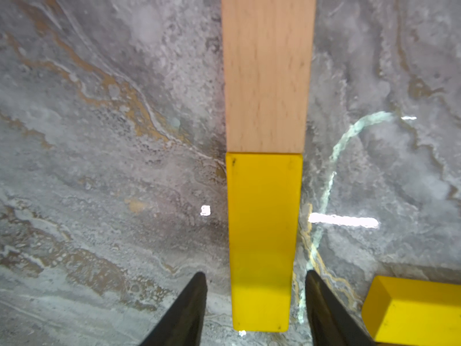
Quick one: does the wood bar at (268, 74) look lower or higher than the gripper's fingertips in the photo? higher
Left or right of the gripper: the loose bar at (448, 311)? right
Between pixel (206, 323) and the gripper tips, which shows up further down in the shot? pixel (206, 323)
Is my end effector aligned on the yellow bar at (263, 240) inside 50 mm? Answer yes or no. yes
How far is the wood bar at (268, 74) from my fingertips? 0.09 m
